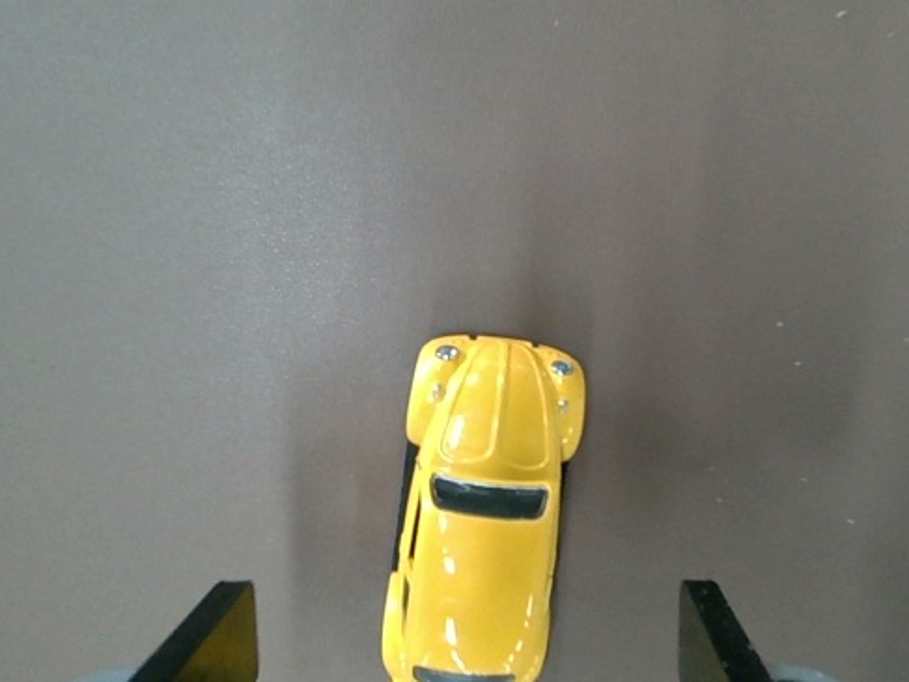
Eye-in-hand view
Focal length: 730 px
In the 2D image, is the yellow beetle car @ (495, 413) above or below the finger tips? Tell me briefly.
In the 2D image, the yellow beetle car @ (495, 413) is above the finger tips.
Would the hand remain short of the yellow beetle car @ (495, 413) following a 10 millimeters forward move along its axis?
Yes.
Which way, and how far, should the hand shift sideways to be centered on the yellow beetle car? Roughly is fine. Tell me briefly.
Roughly 5 millimeters right for the yellow beetle car.
